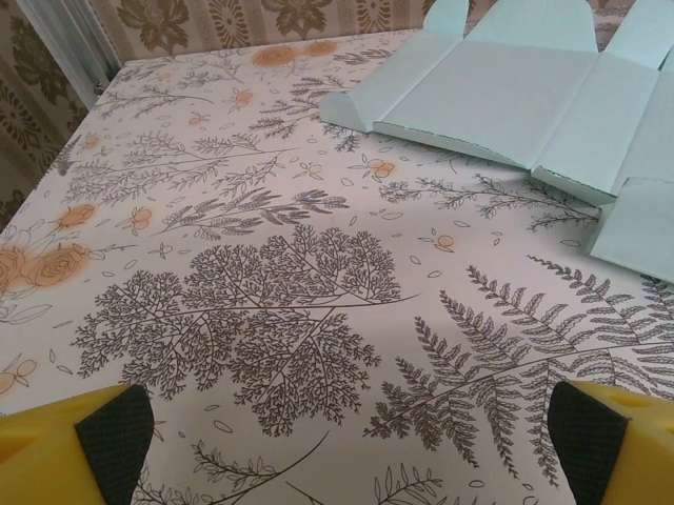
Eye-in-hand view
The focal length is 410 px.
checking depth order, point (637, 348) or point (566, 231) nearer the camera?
It looks like point (637, 348) is nearer.

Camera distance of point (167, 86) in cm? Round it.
35 cm from the camera.

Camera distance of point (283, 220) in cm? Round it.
23 cm or so.

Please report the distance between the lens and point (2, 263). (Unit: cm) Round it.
Roughly 23 cm from the viewpoint.

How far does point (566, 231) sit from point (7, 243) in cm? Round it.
Estimated: 31 cm.

